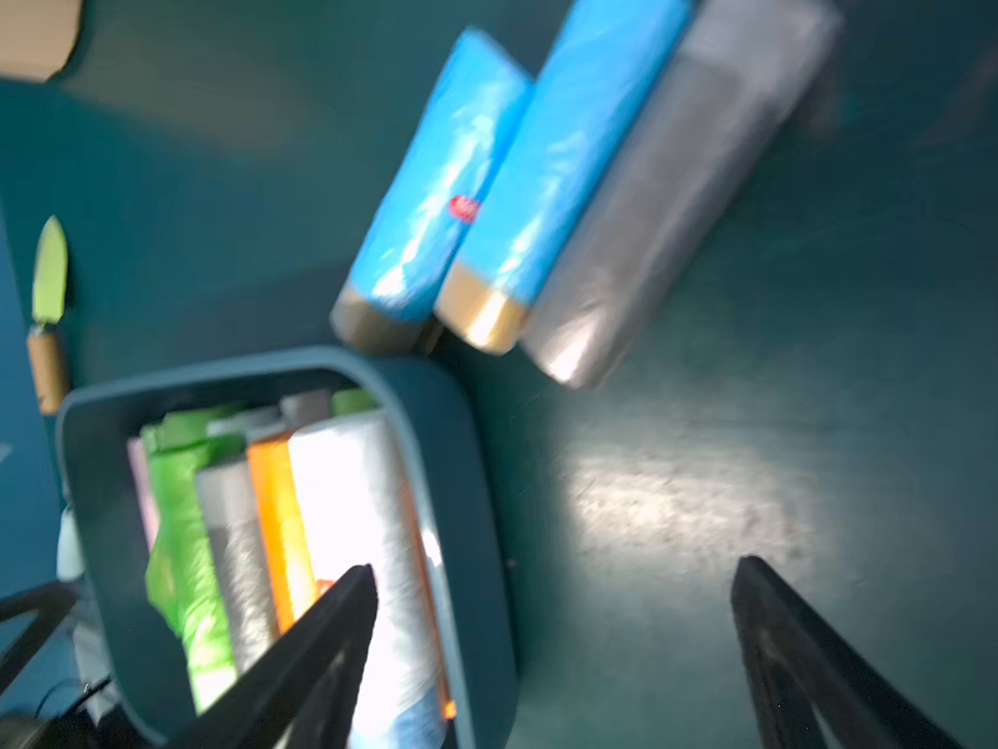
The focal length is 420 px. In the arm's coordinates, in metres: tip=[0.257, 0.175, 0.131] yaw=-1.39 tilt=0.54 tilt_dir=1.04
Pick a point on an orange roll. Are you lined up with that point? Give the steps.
Orange roll: at (289, 560)
Spot straight below the gripper: (649, 440)
Error right in the image ≈ -0.155 m
Error up in the image ≈ -0.054 m
Image right, in the arm's axes = (cos(yaw), sin(yaw)) = (cos(-1.39), sin(-1.39)) = (0.180, -0.984)
Image up, in the arm's axes = (-sin(yaw), cos(yaw)) = (0.984, 0.180)
Move = error right * image right + error up * image up = -0.155 * (0.180, -0.984) + (-0.054) * (0.984, 0.180) = (-0.081, 0.143) m
Goal = tip + move = (0.257, 0.175) + (-0.081, 0.143) = (0.176, 0.318) m
Length of the move = sqrt((-0.081)^2 + 0.143^2) = 0.164 m
Lined up (within 0.02 m)? 0.164 >= 0.02, so no
